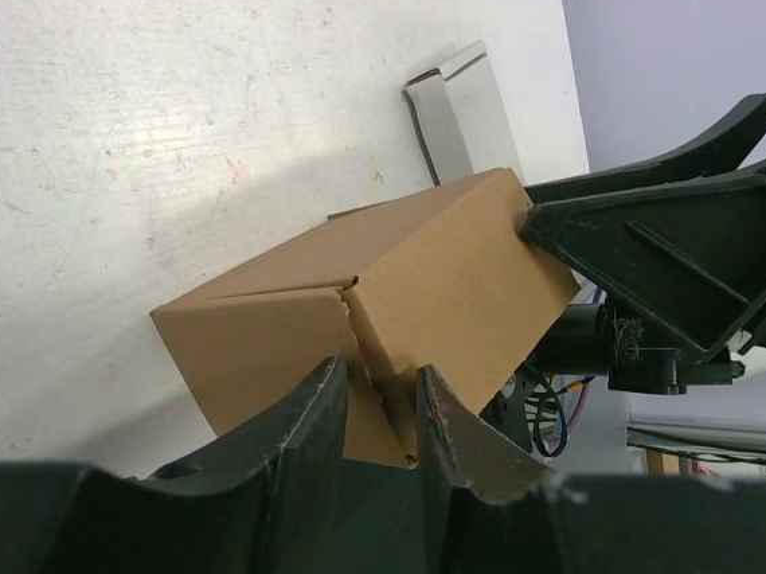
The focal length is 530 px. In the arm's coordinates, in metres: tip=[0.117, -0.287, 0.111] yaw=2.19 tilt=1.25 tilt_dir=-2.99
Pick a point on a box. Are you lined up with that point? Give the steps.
Box: at (374, 300)
Where the gripper would land if lowered straight down: (289, 373)
Error right in the image ≈ -0.008 m, after correcting for the viewing angle (in raw pixels, the point is right of the landing spot)
Error up in the image ≈ 0.019 m
Image right, in the arm's axes = (cos(yaw), sin(yaw)) = (cos(2.19), sin(2.19)) = (-0.580, 0.814)
Image up, in the arm's axes = (-sin(yaw), cos(yaw)) = (-0.814, -0.580)
Move = error right × image right + error up × image up = -0.008 × (-0.580, 0.814) + 0.019 × (-0.814, -0.580) = (-0.011, -0.018) m
Goal = tip + move = (0.117, -0.287) + (-0.011, -0.018) = (0.106, -0.305) m
Length of the move = √((-0.011)² + (-0.018)²) = 0.021 m
Lined up (within 0.02 m)? 0.021 ≥ 0.02, so no
